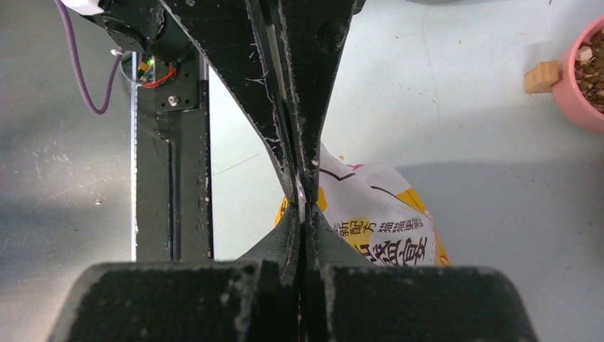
Input: Distance from the jaw tips to the pink bowl near 578,110 along the approach axis? Reply in plain English.
Output: About 16.3 centimetres along the axis.
Input: Sideways adjustment for the pink bowl near 578,110? Reply in plain English.
Output: Just about 27.8 centimetres to the right.
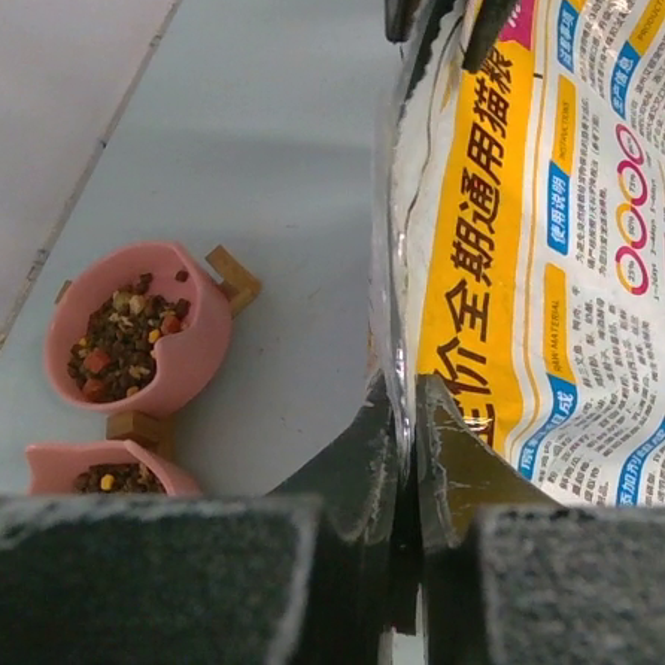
Input: Distance from the jaw tips to the thin cat-food bag near 547,207 along the approach axis? Reply in plain English.
Output: About 7.7 centimetres along the axis.
Input: Sideways adjustment for the pink bowl near 188,352? Reply in plain English.
Output: Just about 15.1 centimetres to the left.
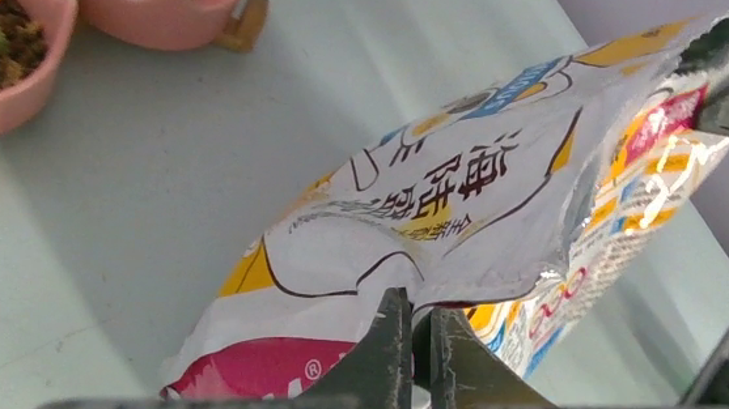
Input: Distance from the jaw tips to the pink bowl near 160,20 along the approach axis? Reply in plain English.
Output: About 26.2 centimetres along the axis.
Input: Sideways adjustment for the pink bowl near 160,20? Reply in plain English.
Output: Just about 17.7 centimetres to the left.
